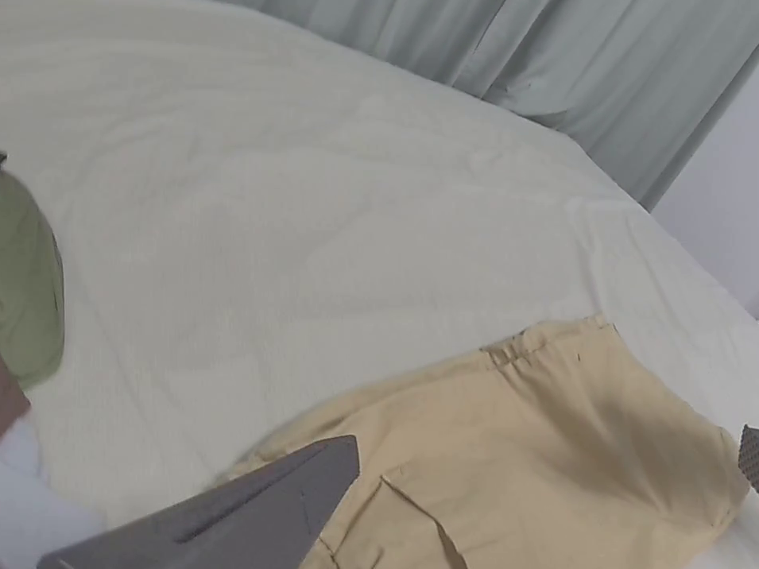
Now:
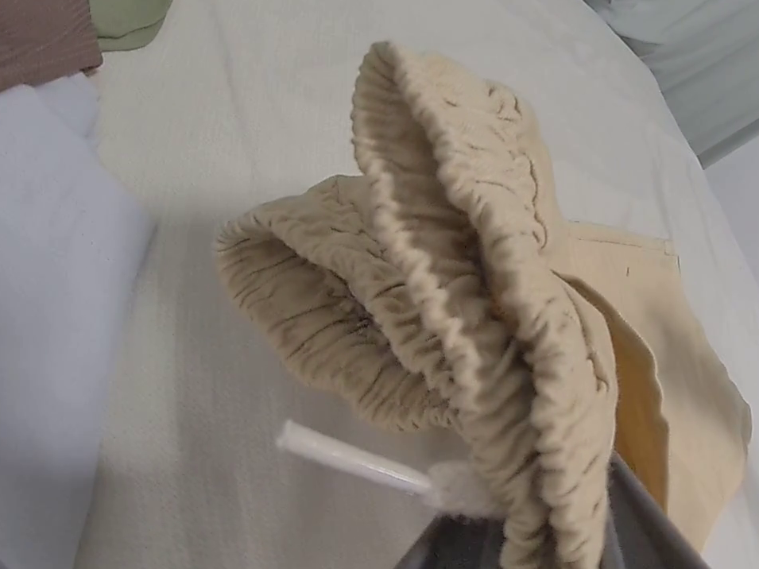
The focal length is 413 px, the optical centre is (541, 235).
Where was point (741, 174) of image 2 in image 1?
[692, 195]
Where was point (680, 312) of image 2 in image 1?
[620, 405]
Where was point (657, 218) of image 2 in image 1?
[587, 307]
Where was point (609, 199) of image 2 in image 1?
[523, 318]
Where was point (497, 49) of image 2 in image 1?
[374, 217]
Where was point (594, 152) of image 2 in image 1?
[499, 275]
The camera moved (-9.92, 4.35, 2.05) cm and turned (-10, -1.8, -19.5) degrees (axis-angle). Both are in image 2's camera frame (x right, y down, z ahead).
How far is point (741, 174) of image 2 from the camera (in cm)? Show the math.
Match in image 1: (692, 195)
Lens distortion: too large to triangulate
Estimated depth ≈ 205.9 cm
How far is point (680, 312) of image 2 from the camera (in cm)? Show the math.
Match in image 1: (620, 405)
Lens distortion: too large to triangulate
Estimated depth ≈ 40.5 cm
